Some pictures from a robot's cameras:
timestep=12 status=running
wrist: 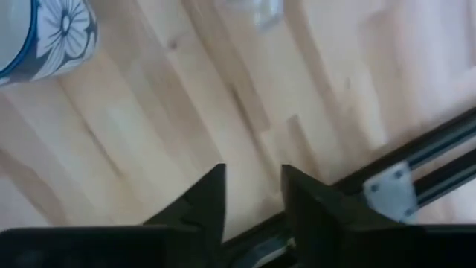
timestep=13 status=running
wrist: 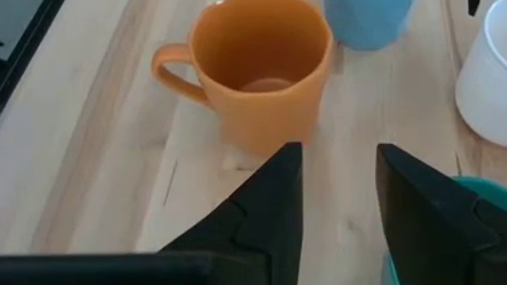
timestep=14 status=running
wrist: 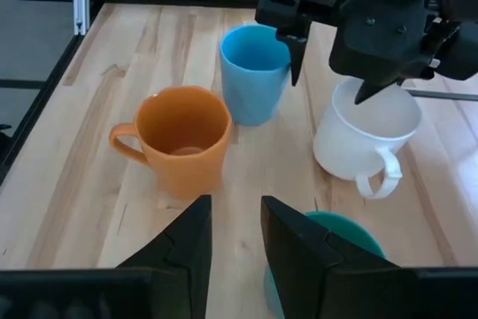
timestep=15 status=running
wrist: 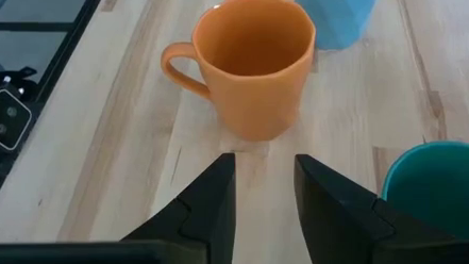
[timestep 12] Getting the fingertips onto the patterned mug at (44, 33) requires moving 4.0 inches left, 2.4 inches up and 1.0 inches forward.
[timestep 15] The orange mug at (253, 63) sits 8.2 inches from the gripper's fingertips.
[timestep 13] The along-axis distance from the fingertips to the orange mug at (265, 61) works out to 8.4 inches.
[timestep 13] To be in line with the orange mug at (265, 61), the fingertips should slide 1.7 inches left.
